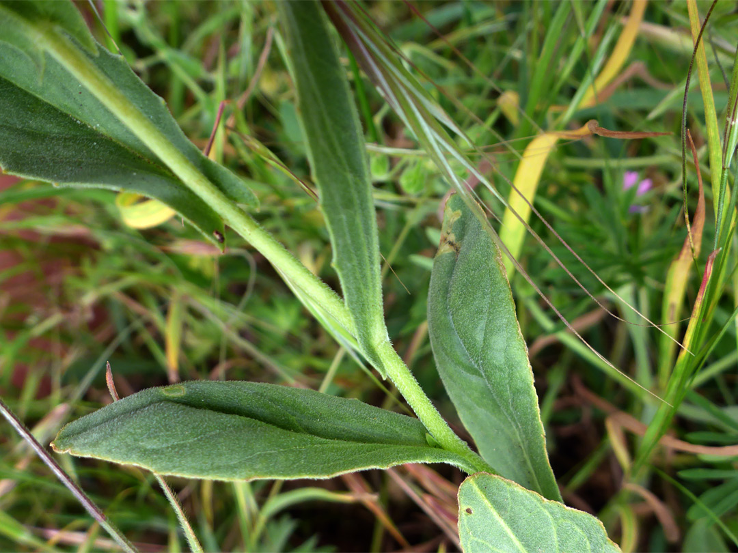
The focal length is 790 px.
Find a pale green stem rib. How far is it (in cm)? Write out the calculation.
Pixel: (254, 236)
Endpoints: (36, 33), (494, 472)
Size in pixels = sqrt((494 - 36)^2 + (472 - 33)^2) = 634 px
True size: about 8.8 cm
Distance from the camera = focal length * true size / size in pixels = 790 * 8.8 / 634 = 11.0 cm
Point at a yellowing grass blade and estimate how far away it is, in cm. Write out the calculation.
Pixel: (680, 279)
Endpoints: (661, 386), (687, 131)
Size in pixels = sqrt((687 - 661)^2 + (386 - 131)^2) = 256 px
True size: about 4.6 cm
Distance from the camera = focal length * true size / size in pixels = 790 * 4.6 / 256 = 14.2 cm
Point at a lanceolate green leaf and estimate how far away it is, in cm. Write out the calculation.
Pixel: (247, 432)
Endpoints: (61, 429), (462, 461)
Size in pixels = sqrt((462 - 61)^2 + (461 - 429)^2) = 402 px
True size: about 5.3 cm
Distance from the camera = focal length * true size / size in pixels = 790 * 5.3 / 402 = 10.4 cm
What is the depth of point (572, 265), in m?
0.156
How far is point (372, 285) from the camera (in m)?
0.106
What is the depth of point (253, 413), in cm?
10.9
